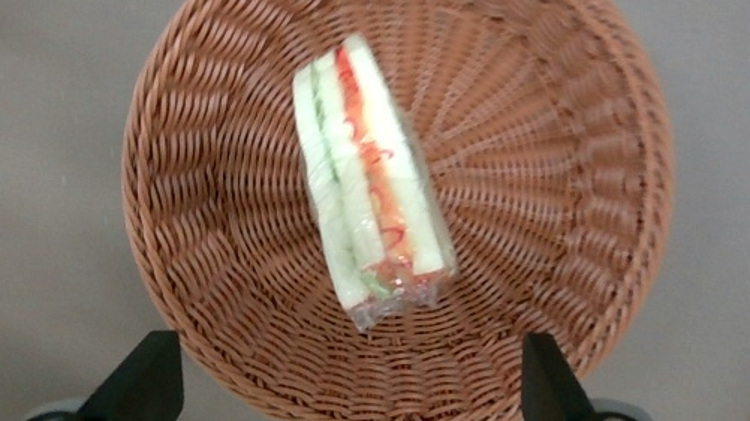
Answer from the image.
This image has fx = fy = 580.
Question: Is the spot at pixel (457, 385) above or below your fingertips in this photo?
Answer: below

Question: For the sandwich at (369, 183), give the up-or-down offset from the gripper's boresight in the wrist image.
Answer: up by 2.5 cm

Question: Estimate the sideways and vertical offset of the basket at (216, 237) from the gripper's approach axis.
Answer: left by 9.7 cm, then down by 2.8 cm

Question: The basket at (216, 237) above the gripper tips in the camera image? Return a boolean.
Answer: true

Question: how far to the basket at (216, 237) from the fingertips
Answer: 21.1 cm

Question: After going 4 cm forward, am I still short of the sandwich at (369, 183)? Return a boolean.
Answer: true

